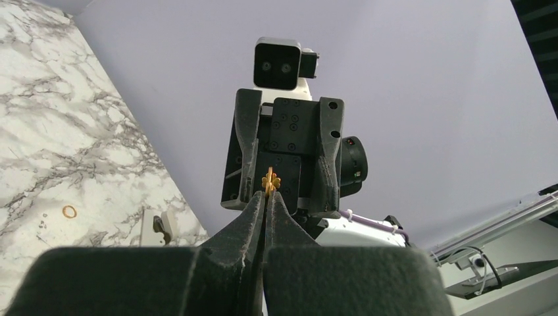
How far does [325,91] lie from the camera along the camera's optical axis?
737 millimetres

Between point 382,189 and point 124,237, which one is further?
point 382,189

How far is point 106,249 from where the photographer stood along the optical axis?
34mm

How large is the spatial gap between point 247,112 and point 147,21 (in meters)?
0.682

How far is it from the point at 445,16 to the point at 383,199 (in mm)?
477

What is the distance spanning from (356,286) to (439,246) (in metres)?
0.882

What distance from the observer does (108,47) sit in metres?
0.748

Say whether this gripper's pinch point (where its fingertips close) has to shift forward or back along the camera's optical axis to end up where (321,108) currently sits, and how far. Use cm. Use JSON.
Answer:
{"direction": "forward", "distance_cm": 8.8}

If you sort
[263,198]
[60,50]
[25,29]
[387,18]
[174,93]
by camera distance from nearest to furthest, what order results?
[263,198] → [25,29] → [60,50] → [387,18] → [174,93]

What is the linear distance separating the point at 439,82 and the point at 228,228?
2.531ft

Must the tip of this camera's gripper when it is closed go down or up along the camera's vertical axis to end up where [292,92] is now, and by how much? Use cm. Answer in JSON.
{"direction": "up", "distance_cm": 8.6}

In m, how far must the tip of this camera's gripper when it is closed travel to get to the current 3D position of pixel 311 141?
0.106

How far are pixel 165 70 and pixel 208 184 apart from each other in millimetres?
327

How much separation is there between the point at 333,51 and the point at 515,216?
63.6 centimetres

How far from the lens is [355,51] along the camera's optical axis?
0.712 metres

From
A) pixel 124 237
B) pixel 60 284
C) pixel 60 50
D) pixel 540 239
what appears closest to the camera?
pixel 60 284

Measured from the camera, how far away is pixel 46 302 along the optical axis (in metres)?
0.030

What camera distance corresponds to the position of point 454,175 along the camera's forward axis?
75.2 cm

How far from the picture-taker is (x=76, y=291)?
3.1 centimetres

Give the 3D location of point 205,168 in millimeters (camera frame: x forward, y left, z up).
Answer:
(797, 213, -21)

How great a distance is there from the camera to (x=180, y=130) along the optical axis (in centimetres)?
78.0

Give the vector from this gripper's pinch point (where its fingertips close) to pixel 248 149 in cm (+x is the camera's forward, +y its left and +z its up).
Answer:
(4.4, 1.5, 2.7)

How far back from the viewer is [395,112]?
0.733 m

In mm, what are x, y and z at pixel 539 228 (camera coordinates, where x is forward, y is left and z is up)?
(2666, -2436, -631)

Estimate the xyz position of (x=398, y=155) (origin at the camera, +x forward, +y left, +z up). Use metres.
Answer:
(0.754, -0.310, 0.017)

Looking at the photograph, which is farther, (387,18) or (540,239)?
(540,239)

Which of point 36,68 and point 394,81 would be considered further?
point 394,81
